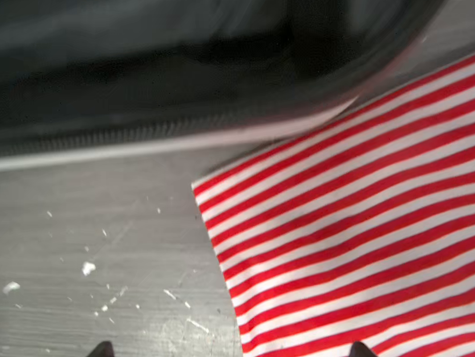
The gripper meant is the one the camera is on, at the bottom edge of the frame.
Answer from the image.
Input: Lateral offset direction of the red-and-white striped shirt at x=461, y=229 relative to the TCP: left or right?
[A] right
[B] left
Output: [A]
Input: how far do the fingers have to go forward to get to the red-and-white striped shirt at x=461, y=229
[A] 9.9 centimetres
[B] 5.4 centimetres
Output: [B]
